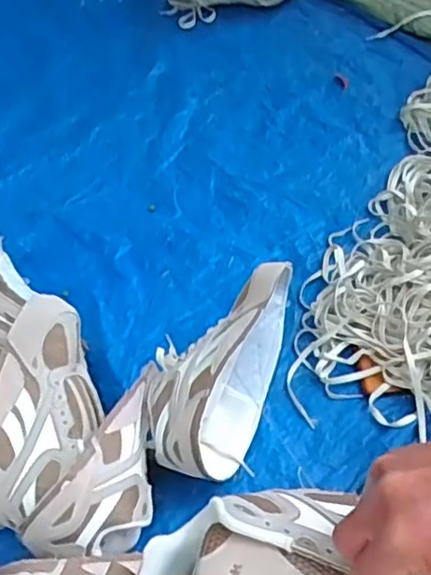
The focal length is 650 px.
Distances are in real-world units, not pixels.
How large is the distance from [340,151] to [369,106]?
0.407 ft

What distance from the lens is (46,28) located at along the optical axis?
4.285ft

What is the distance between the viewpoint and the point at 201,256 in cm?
94.4

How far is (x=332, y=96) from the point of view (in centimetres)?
109.7

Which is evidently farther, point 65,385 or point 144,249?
point 144,249

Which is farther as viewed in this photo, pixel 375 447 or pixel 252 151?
pixel 252 151

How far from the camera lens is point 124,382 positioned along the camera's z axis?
0.842 m

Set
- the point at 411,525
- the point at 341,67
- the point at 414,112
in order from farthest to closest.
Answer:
1. the point at 341,67
2. the point at 414,112
3. the point at 411,525

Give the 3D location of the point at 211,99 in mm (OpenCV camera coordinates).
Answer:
(-5, -321, 1144)

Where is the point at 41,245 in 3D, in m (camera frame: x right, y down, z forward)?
(-0.255, -0.061, 0.997)

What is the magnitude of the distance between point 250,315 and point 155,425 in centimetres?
15.6

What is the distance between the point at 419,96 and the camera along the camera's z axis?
1.024 metres

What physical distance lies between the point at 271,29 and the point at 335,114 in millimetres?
251

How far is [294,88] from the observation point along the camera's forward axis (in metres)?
1.141

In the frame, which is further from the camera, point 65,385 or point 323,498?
point 65,385

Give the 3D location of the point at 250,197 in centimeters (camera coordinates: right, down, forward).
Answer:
(5.5, -13.7, 100.7)

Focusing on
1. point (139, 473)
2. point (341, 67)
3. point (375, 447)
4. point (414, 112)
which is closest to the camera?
point (139, 473)

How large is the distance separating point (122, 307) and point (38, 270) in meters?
0.147

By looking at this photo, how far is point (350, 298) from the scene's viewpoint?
83.0 cm

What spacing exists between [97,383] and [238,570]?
517 millimetres

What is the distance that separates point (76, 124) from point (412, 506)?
3.284 feet

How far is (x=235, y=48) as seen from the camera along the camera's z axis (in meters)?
1.210

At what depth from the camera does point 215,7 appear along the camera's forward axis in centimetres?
124.6
